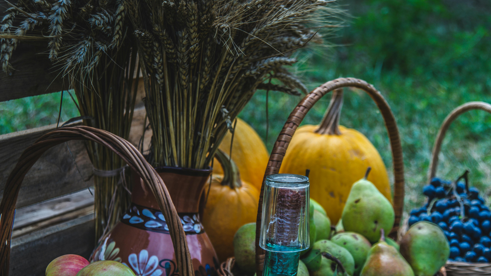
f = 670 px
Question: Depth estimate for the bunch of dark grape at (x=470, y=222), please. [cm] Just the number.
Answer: 100.6

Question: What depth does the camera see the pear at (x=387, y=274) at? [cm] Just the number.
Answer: 83.3

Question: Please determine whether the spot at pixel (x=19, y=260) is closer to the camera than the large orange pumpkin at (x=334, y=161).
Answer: Yes

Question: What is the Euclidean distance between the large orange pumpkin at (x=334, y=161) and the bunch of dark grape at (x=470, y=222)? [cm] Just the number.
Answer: 24.3

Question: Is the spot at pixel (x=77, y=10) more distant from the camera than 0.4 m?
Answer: Yes

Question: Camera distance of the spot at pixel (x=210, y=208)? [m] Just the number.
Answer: 0.999

